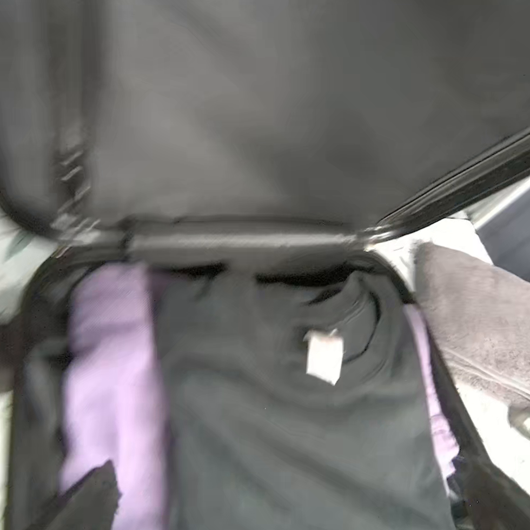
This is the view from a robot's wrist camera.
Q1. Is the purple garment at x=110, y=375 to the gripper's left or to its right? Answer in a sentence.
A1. From the hand's current position, the purple garment at x=110, y=375 is to the left.

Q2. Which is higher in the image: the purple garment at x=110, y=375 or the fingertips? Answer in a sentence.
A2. The purple garment at x=110, y=375 is higher in the image.

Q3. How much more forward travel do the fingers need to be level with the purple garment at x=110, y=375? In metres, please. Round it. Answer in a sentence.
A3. The gripper's remaining advance to be level with the purple garment at x=110, y=375 is 0.13 m.

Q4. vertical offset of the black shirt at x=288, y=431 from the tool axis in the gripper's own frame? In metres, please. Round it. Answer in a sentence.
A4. The up/down move of the end effector in its own frame that lines it up with the black shirt at x=288, y=431 is 0.13 m down.

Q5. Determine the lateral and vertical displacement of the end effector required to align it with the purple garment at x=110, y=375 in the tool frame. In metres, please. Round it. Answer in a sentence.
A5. Aligning the claw with the purple garment at x=110, y=375 in the gripper's own frame takes 0.12 m left and 0.08 m down.

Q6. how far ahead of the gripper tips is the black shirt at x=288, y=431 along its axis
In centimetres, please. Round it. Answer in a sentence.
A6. Depth-wise, along the approach, the black shirt at x=288, y=431 lies in front of the fingers by 14 cm.

